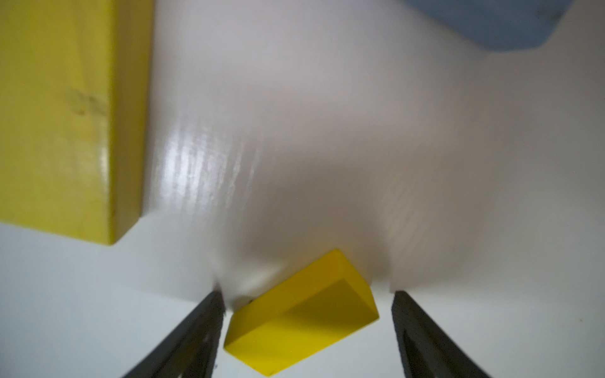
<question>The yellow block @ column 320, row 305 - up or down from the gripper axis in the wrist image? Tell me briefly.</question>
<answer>Up, toward the yellow block @ column 320, row 305.</answer>
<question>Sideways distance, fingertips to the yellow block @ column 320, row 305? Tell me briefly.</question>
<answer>6 mm to the right, more or less.</answer>
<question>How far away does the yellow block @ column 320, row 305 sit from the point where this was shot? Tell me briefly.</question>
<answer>Close to 81 mm.</answer>
